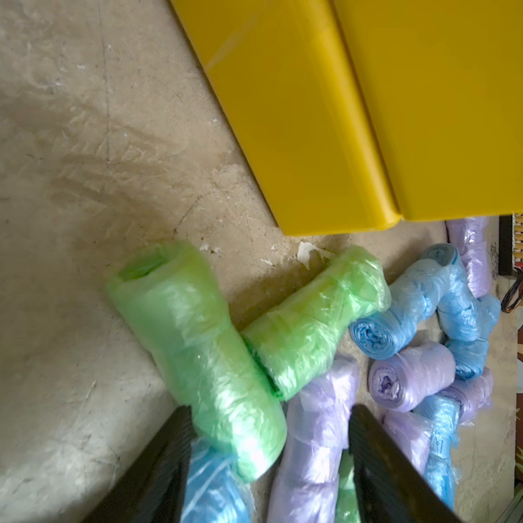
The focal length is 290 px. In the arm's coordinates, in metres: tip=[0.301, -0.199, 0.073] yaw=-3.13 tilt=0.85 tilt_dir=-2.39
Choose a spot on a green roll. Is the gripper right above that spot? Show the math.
Green roll: at (193, 345)
Where the gripper would land: (222, 392)
Gap right in the image ≈ -0.013 m
Gap up in the image ≈ 0.020 m
Image right, in the arm's axes = (cos(yaw), sin(yaw)) = (cos(-3.13), sin(-3.13)) = (-1.000, -0.012)
Image up, in the arm's axes = (-sin(yaw), cos(yaw)) = (0.012, -1.000)
Move = gap right × image right + gap up × image up = -0.013 × (-1.000, -0.012) + 0.020 × (0.012, -1.000) = (0.013, -0.020) m
New position = tip + move = (0.301, -0.199) + (0.013, -0.020) = (0.314, -0.219) m
Length of the move = √(0.013² + (-0.020)²) = 0.024 m
Lined up (within 0.02 m)? 0.024 ≥ 0.02, so no
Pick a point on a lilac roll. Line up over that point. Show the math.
Lilac roll: at (315, 430)
Where the gripper would land: (222, 392)
Gap right in the image ≈ 0.061 m
Gap up in the image ≈ -0.035 m
Image right, in the arm's axes = (cos(yaw), sin(yaw)) = (cos(-3.13), sin(-3.13)) = (-1.000, -0.012)
Image up, in the arm's axes = (-sin(yaw), cos(yaw)) = (0.012, -1.000)
Move = gap right × image right + gap up × image up = 0.061 × (-1.000, -0.012) + (-0.035) × (0.012, -1.000) = (-0.061, 0.034) m
New position = tip + move = (0.301, -0.199) + (-0.061, 0.034) = (0.240, -0.165) m
Length of the move = √((-0.061)² + 0.034²) = 0.070 m
Already lined up (within 0.02 m)? 0.070 ≥ 0.02, so no
